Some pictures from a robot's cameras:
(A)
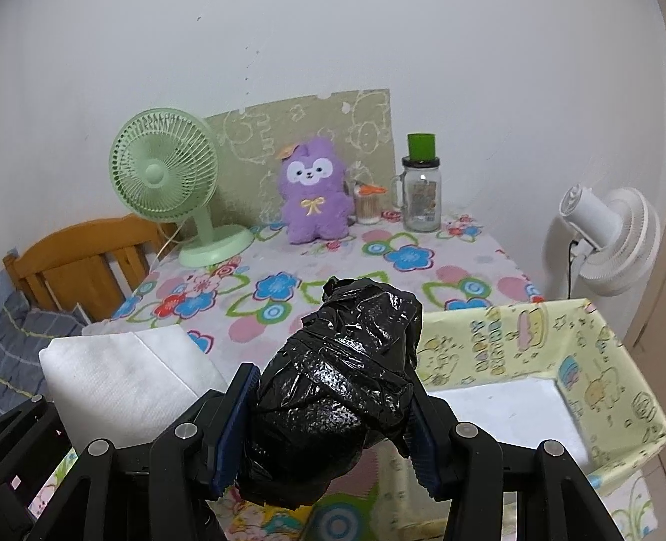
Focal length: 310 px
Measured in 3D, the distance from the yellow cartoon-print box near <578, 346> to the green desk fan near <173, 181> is 59.0 centimeters.
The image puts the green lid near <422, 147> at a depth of 50.9 centimeters.
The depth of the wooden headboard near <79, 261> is 74.5 centimeters.
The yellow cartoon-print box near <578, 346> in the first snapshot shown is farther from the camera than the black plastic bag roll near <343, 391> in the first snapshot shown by 11.8 centimeters.
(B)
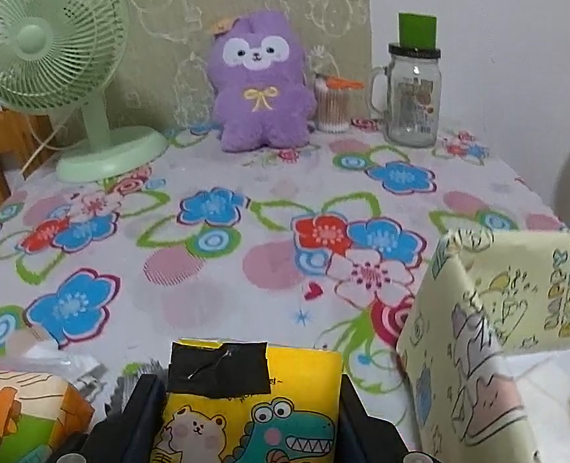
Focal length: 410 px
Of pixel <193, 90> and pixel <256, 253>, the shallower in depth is pixel <256, 253>.
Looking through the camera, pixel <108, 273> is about 32.6 centimeters away.
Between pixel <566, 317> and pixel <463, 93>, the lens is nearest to pixel <566, 317>.
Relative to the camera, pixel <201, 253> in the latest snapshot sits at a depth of 34.8 centimeters.
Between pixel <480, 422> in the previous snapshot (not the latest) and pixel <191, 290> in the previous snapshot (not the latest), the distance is 48.1 centimeters.
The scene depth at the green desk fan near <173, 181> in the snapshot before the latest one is 45.6 centimeters.
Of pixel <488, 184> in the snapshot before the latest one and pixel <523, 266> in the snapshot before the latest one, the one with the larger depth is pixel <523, 266> in the snapshot before the latest one.
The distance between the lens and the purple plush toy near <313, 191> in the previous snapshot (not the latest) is 57.4 centimeters.
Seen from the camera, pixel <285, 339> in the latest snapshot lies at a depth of 26.1 centimeters.
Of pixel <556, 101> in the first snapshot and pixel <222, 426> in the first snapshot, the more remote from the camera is pixel <556, 101> in the first snapshot.
